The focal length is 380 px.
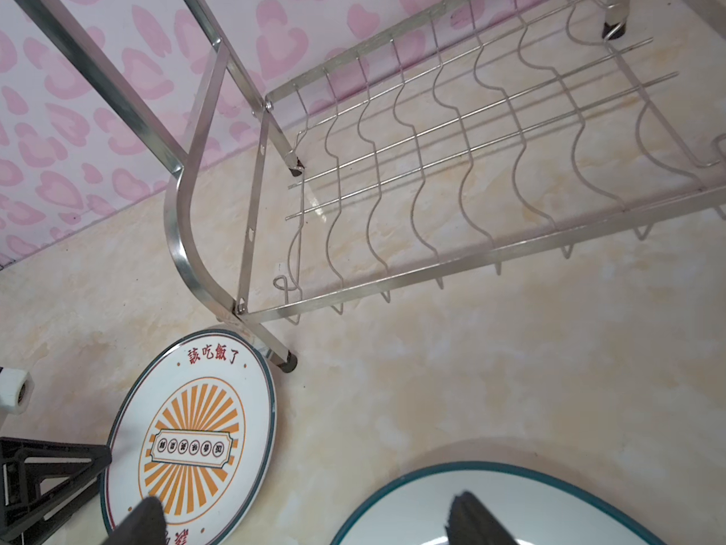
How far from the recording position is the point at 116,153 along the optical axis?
54.3cm

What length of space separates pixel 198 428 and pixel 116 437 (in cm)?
8.8

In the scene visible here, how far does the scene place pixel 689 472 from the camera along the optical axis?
20.8 centimetres

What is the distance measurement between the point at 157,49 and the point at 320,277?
0.35 meters

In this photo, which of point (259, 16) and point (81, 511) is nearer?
point (81, 511)

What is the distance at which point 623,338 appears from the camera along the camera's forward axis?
25.1 cm

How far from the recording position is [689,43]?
1.157 feet

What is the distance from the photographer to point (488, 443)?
240 millimetres

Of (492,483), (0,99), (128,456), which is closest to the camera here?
(492,483)

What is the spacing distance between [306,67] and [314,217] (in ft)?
0.69

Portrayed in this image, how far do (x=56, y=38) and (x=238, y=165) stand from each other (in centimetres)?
33.8

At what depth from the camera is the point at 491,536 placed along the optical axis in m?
0.07

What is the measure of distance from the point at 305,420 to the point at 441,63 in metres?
0.38

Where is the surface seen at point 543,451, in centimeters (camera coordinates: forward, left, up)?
(23.0, -9.9, -9.6)

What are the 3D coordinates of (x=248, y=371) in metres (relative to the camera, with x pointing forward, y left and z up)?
(0.314, 0.100, -0.080)

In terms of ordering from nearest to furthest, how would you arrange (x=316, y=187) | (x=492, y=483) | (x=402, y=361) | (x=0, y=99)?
(x=492, y=483) < (x=402, y=361) < (x=316, y=187) < (x=0, y=99)

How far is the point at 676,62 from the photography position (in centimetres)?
34.7

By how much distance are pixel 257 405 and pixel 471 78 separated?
36.7 cm

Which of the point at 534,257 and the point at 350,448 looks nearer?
the point at 350,448

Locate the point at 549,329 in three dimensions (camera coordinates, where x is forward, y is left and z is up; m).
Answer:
(0.266, -0.116, -0.036)

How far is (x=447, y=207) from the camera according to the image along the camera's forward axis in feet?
1.14

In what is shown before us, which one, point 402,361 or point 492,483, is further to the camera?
point 402,361

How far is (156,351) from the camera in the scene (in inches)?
14.99
